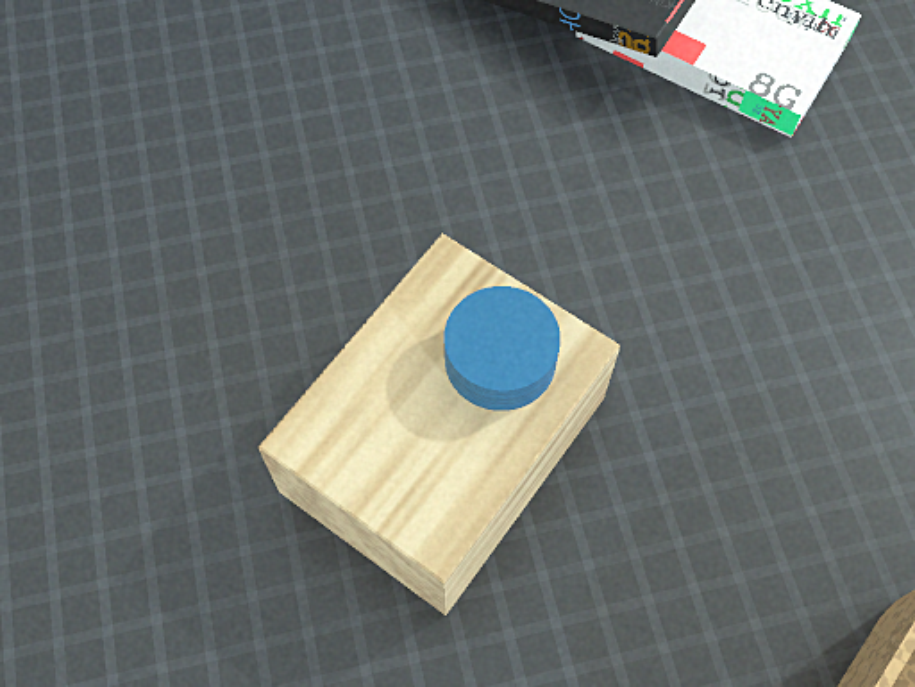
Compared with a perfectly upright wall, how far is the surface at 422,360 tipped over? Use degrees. 90 degrees
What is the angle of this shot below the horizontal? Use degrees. 64 degrees
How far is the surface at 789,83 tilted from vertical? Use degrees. 90 degrees
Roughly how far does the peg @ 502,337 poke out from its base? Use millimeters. 11 mm
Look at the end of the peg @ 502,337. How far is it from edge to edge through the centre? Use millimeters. 26 mm
